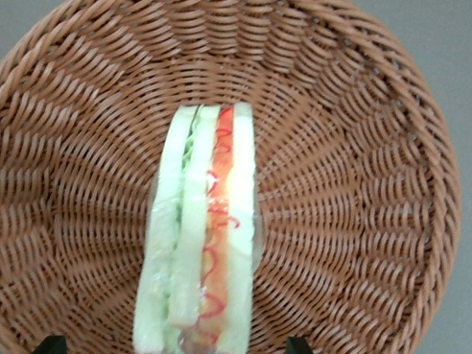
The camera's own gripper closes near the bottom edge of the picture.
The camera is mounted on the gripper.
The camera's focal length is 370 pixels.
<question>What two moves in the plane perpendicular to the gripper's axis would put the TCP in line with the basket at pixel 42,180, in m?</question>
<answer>left by 0.098, then up by 0.066</answer>
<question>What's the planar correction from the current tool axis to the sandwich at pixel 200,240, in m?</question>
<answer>right by 0.009, then up by 0.044</answer>
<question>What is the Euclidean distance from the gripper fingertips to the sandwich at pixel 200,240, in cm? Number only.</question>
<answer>4.6</answer>
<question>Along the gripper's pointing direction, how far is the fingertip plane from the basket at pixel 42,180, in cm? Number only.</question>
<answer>10.0</answer>
